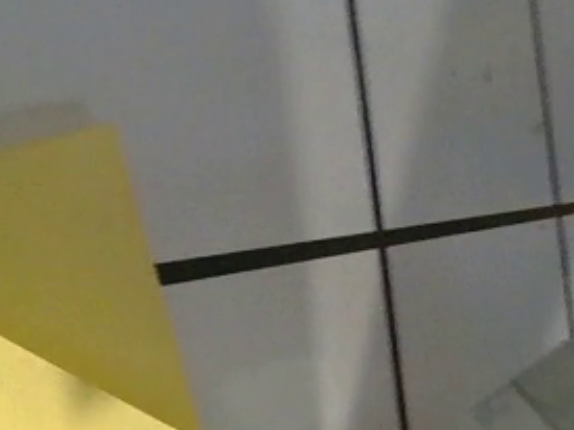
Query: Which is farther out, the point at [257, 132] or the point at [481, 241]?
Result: point at [481, 241]
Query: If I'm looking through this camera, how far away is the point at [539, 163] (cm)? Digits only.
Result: 26.0
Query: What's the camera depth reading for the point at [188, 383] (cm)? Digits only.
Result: 14.4
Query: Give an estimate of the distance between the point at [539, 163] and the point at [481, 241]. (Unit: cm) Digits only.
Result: 4.7
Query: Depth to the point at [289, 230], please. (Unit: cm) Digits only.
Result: 16.8
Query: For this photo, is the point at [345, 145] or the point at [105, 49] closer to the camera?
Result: point at [105, 49]
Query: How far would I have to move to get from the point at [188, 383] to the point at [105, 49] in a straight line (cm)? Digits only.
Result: 5.9
